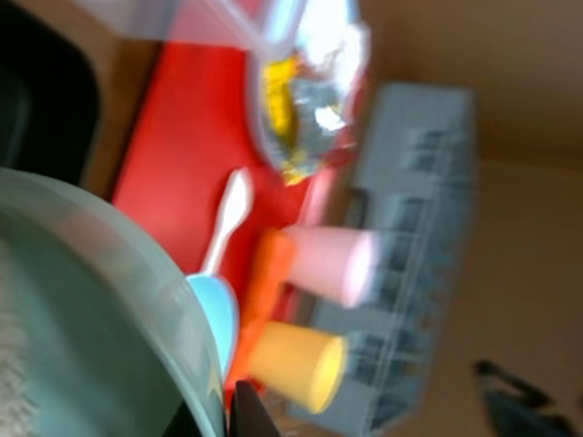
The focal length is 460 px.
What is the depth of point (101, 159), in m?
0.260
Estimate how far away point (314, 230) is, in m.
0.443
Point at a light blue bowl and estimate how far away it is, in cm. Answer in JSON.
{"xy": [212, 288], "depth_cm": 32.3}
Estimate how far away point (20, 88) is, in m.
0.211
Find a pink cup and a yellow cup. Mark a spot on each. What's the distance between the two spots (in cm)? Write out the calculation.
Pink cup: pixel (334, 267), depth ≈ 41.8 cm
Yellow cup: pixel (300, 353), depth ≈ 41.8 cm
Difference across the image ≈ 8.4 cm
Depth difference = 41.8 − 41.8 = 0.0 cm
Straight-line distance = √(difference across the image² + depth difference²) = √(8.4² + 0.0²) = 8.4 cm
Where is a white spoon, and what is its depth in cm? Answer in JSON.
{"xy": [240, 189], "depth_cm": 36.9}
